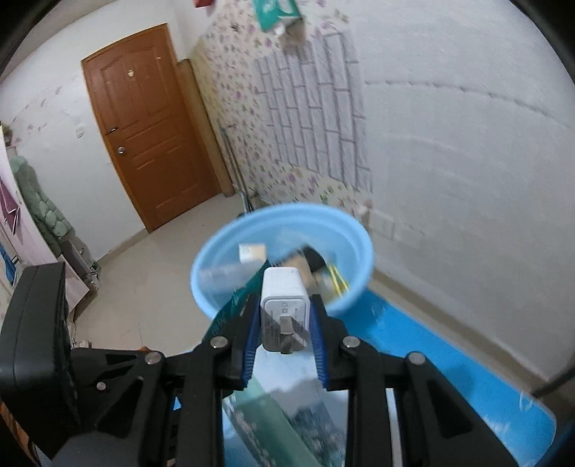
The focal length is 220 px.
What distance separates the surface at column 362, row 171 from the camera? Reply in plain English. The surface at column 362, row 171 is at a depth of 74.1 centimeters.
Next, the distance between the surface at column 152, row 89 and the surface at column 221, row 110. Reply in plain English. Straight-line distance, the surface at column 152, row 89 to the surface at column 221, row 110: 78.6 centimeters.
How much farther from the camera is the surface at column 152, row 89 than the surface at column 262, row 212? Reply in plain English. The difference in camera distance, the surface at column 152, row 89 minus the surface at column 262, row 212, is 93.4 centimeters.
